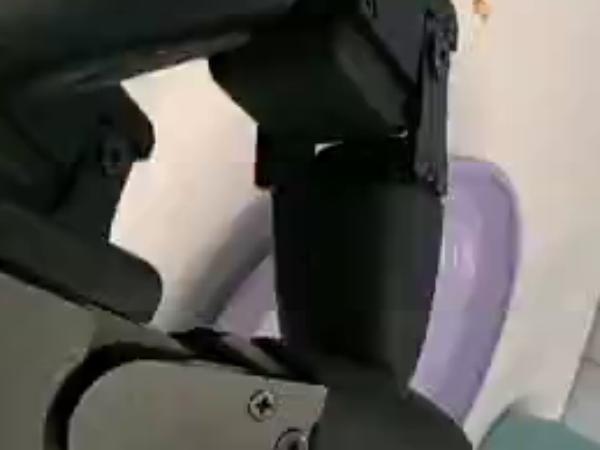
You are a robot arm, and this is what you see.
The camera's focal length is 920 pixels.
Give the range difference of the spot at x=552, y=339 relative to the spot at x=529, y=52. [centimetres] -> approximately 19.7 cm
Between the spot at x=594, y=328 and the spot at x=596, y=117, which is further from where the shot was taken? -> the spot at x=594, y=328
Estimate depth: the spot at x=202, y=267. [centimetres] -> approximately 26.3 cm
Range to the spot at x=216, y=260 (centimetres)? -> approximately 26.7 cm
